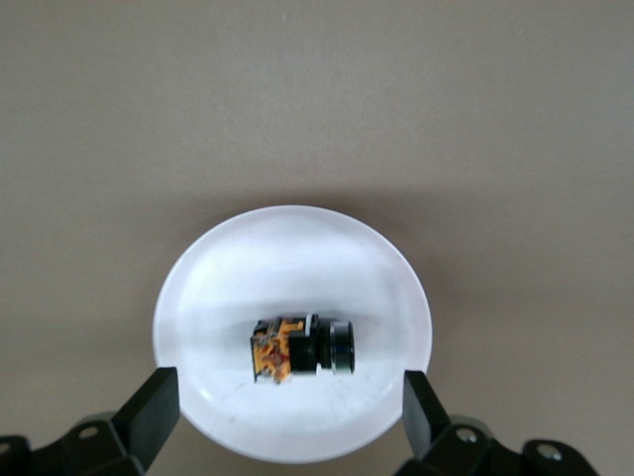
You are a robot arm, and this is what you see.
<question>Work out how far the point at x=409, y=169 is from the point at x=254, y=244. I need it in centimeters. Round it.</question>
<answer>11</answer>
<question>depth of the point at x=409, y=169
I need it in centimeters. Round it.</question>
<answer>25</answer>
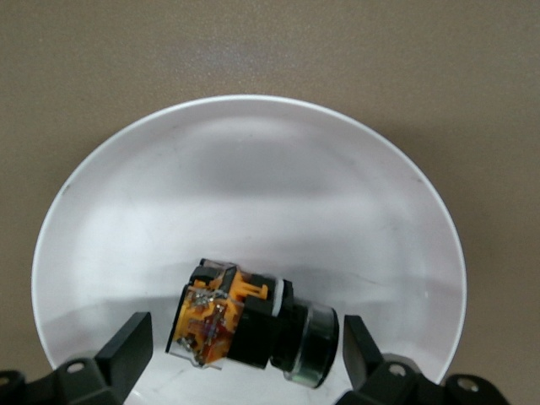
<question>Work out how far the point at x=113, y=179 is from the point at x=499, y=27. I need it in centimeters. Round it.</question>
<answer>17</answer>
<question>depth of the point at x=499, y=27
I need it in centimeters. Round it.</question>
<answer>13</answer>
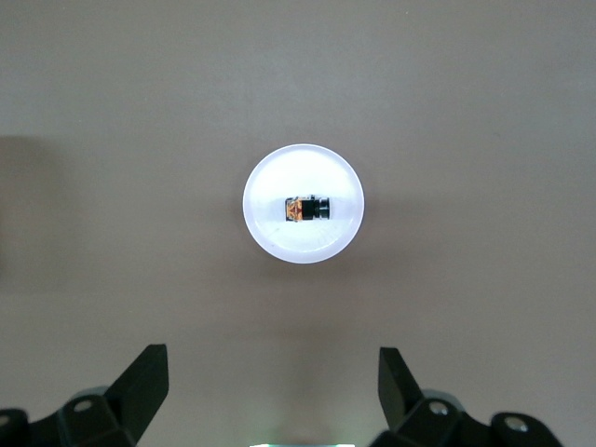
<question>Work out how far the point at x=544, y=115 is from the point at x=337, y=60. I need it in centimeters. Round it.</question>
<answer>32</answer>
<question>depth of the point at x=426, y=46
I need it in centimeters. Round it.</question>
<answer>51</answer>
